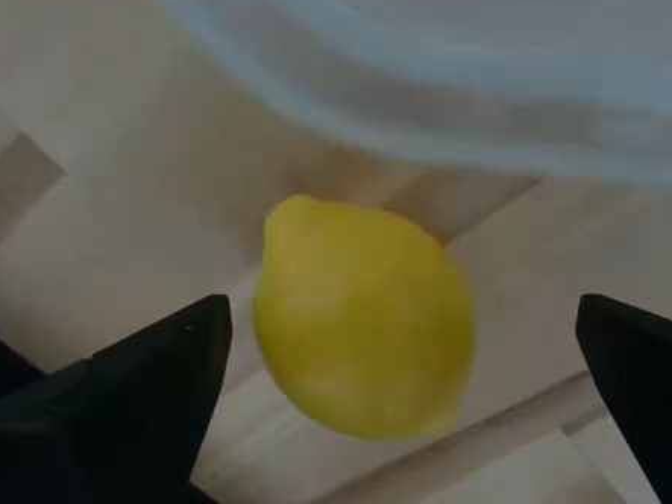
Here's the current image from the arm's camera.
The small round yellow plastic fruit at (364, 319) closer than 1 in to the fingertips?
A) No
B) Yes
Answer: B)
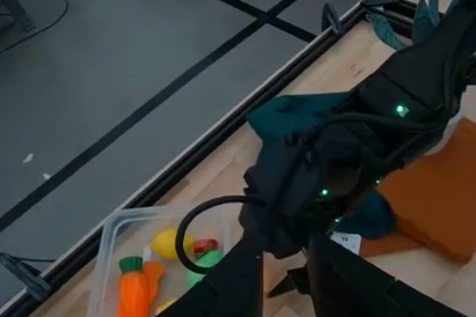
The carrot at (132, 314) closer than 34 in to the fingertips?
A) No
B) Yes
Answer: B)
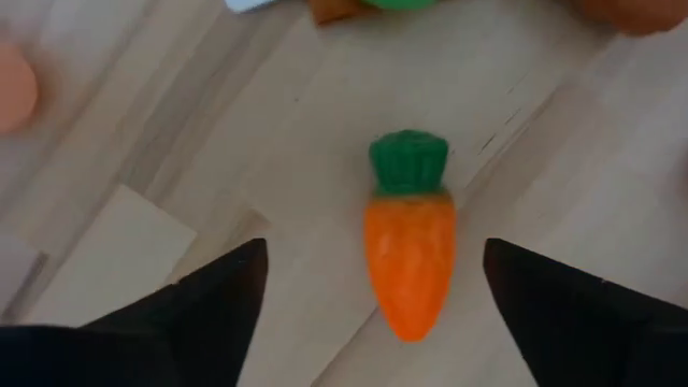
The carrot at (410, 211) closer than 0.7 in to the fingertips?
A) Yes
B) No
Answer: B)
